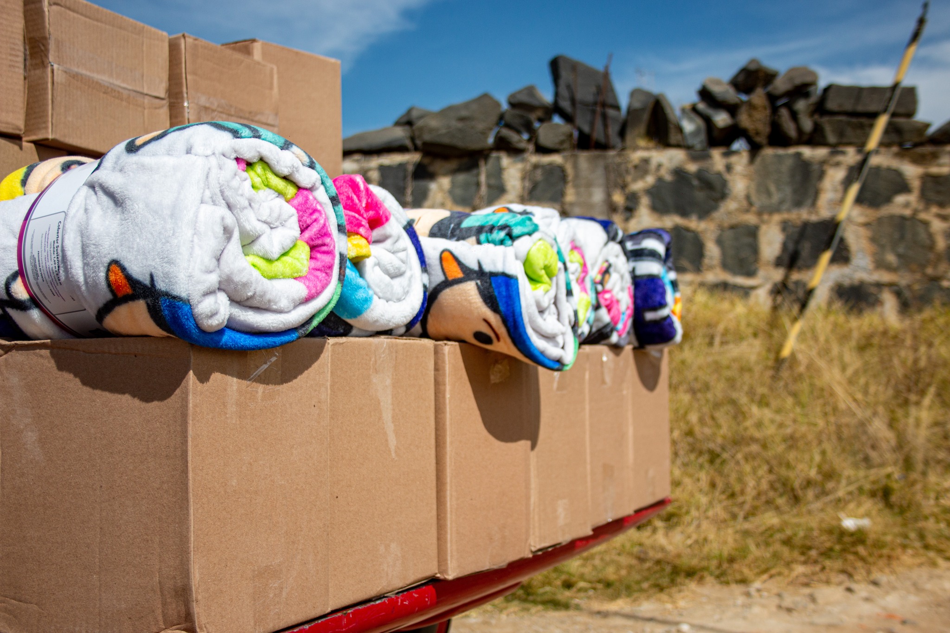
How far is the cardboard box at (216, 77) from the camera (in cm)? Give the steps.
Edges: (169, 84), (277, 84)
True size ≈ 24.6 cm
Size in pixels = 277 - 169 = 108 px
Focal length ≈ 730 px
Depth = focal length · true size / size in pixels = 730 · 24.6 / 108 = 166.3 cm
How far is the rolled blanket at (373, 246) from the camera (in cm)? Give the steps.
Edges: (358, 174), (334, 335)
True size ≈ 27.4 cm
Size in pixels = √((358 - 334)² + (335 - 174)²) = 163 px
Depth = focal length · true size / size in pixels = 730 · 27.4 / 163 = 122.7 cm
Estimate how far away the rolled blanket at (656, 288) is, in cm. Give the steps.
Edges: (648, 229), (661, 347)
True size ≈ 33.7 cm
Size in pixels = √((661 - 648)² + (347 - 229)²) = 119 px
Depth = focal length · true size / size in pixels = 730 · 33.7 / 119 = 206.7 cm
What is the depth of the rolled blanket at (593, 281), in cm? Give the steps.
Edges: (590, 218), (609, 345)
True size ≈ 33.2 cm
Size in pixels = √((609 - 590)² + (345 - 218)²) = 128 px
Depth = focal length · true size / size in pixels = 730 · 33.2 / 128 = 189.3 cm
